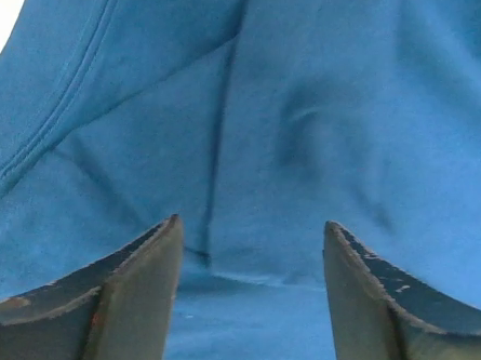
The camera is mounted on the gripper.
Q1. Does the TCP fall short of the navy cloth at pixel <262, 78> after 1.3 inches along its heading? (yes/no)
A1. yes

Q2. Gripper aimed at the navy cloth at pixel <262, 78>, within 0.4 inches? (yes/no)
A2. no

